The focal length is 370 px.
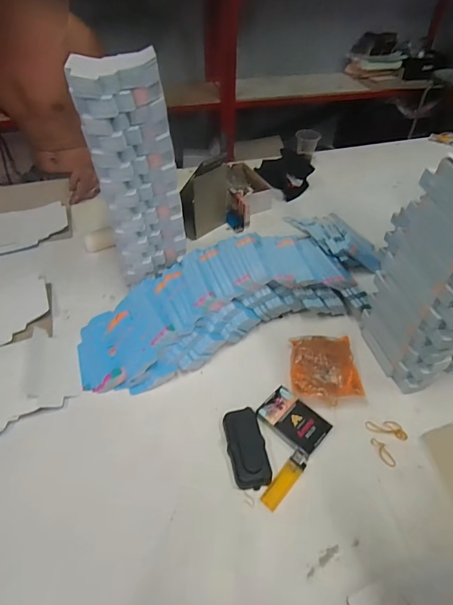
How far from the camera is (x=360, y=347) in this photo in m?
0.660

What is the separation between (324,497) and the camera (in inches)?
19.51

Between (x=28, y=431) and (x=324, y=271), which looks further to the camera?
(x=324, y=271)

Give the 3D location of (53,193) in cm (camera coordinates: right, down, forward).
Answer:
(-56.6, -35.7, 121.8)

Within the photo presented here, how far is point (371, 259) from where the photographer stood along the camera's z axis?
765mm

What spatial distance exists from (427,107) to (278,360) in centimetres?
178.8

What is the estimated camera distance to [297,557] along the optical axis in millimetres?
451

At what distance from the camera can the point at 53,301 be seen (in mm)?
712

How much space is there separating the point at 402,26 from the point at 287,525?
6.721 feet

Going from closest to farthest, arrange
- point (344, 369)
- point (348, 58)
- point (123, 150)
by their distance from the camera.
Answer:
point (123, 150) → point (344, 369) → point (348, 58)

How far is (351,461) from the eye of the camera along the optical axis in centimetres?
52.6

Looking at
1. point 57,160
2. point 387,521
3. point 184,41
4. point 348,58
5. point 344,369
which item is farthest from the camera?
point 348,58

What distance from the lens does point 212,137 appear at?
1.863 m

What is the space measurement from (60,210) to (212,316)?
503 millimetres

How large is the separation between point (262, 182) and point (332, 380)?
57.0 cm

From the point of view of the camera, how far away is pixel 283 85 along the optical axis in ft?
5.608

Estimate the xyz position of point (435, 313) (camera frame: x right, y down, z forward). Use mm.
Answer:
(272, 14, 482)

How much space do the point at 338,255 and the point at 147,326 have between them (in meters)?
0.387

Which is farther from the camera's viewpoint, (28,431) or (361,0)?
(361,0)

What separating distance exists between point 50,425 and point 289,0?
73.97 inches

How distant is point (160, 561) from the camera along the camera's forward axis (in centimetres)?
45.1

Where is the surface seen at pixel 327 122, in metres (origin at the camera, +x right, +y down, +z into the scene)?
(0.533, -0.949, 1.929)

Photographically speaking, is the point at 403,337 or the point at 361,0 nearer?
the point at 403,337
